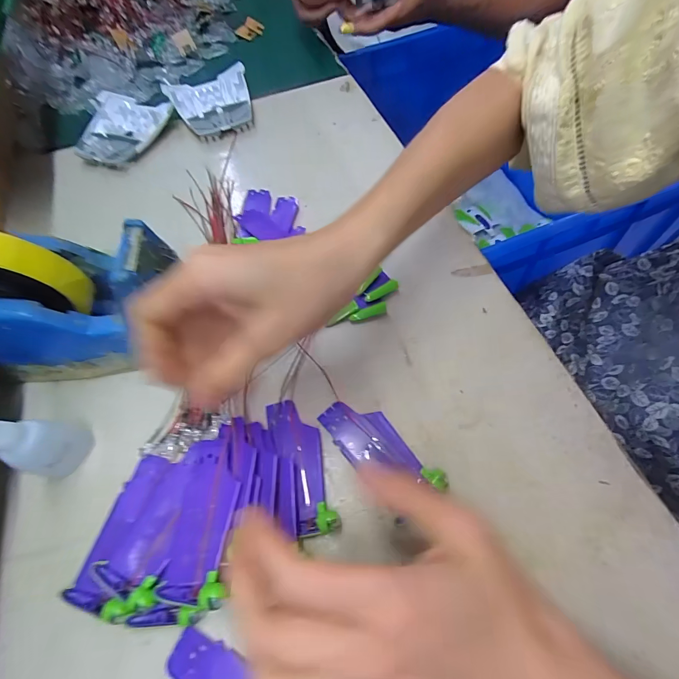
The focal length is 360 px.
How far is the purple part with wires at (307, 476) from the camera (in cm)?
24.5
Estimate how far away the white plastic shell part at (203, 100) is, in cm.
44.6
